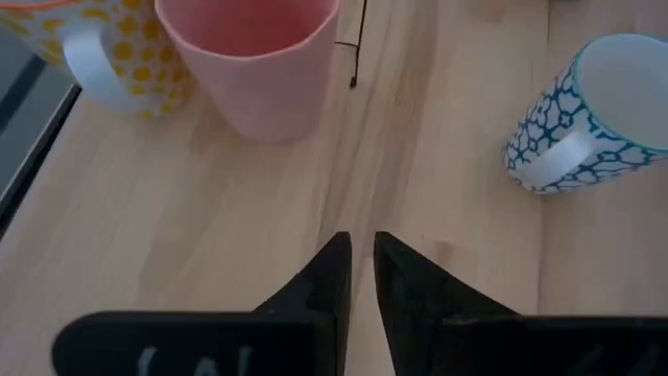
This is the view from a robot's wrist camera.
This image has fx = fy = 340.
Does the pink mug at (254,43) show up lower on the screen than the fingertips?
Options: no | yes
no
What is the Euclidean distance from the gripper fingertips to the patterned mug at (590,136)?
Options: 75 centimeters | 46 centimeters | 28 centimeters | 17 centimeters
17 centimeters
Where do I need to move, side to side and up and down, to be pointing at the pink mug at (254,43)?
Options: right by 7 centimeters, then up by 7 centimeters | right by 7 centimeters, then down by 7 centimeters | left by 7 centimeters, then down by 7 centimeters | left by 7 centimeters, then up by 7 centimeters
left by 7 centimeters, then up by 7 centimeters
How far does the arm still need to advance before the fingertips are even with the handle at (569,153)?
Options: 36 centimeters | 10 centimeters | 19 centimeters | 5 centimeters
10 centimeters
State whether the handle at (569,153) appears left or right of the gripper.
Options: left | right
right
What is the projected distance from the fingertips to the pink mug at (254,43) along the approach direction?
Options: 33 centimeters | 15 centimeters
15 centimeters
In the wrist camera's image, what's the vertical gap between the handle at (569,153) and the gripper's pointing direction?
Up by 1 centimeter.
